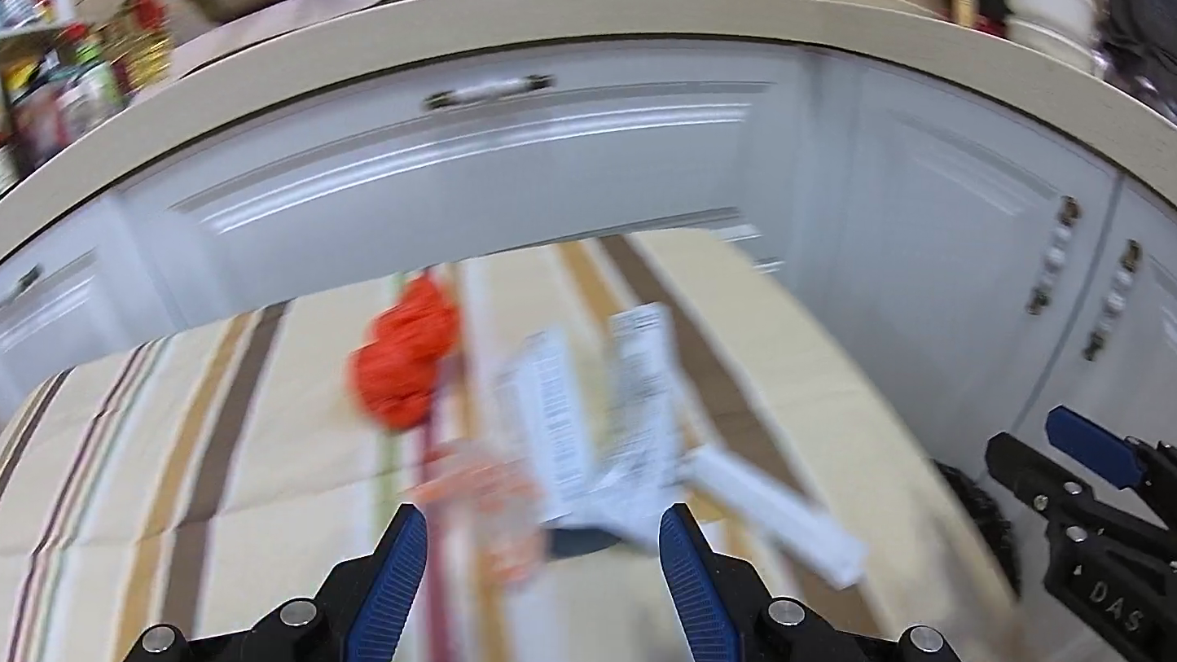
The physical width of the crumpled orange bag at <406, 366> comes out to 4.3 cm.
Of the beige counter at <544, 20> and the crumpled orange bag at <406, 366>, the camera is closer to the crumpled orange bag.
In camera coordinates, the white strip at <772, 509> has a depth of 18.9 cm.
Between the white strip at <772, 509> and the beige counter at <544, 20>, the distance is 43.1 cm.
